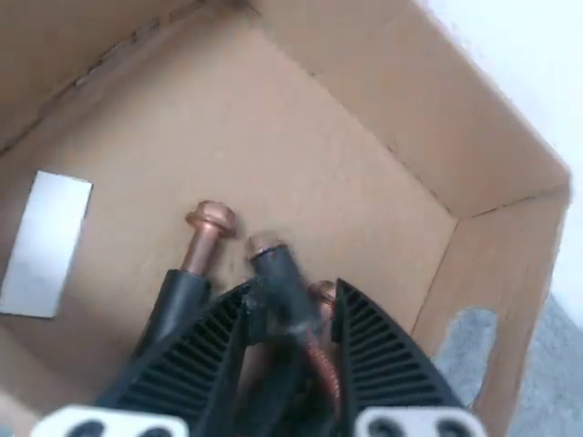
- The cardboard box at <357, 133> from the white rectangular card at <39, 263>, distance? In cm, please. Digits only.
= 15.8
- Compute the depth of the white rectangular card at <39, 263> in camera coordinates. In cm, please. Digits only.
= 14.1
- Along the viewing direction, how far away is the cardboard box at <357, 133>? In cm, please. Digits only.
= 22.3
